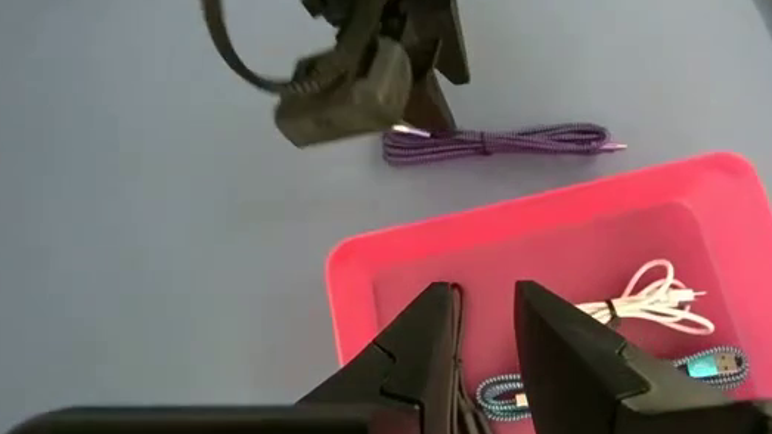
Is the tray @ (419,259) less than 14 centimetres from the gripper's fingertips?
no
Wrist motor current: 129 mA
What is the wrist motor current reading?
The wrist motor current is 129 mA.
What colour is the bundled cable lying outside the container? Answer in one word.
Purple
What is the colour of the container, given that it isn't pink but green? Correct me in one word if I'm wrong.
Pink
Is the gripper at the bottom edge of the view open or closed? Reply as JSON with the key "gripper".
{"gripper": "open"}
